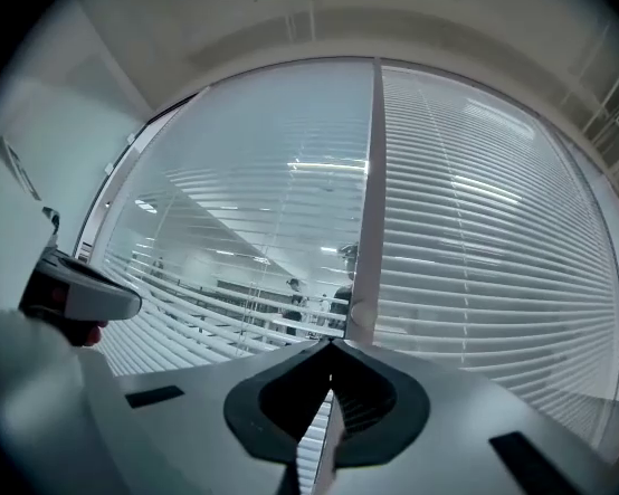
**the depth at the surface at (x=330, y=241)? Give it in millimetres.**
261 mm.

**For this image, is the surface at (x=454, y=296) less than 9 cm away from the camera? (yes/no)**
No.

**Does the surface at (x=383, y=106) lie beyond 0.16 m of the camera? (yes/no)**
Yes.

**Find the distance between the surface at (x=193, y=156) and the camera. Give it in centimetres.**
44 cm.

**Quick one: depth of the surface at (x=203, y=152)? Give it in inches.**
17 in.

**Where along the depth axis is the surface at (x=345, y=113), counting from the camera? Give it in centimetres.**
39 cm.

